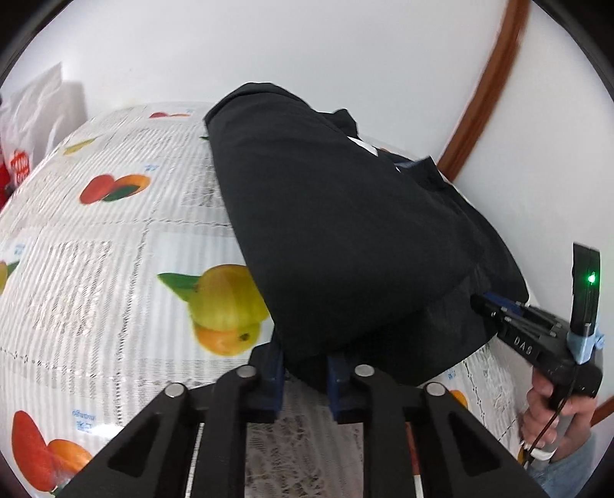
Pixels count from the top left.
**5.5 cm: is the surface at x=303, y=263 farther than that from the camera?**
yep

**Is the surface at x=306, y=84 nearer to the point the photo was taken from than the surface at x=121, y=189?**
nope

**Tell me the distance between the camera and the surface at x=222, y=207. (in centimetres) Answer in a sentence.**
Its depth is about 18.0 cm.

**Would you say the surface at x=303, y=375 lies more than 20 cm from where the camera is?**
nope

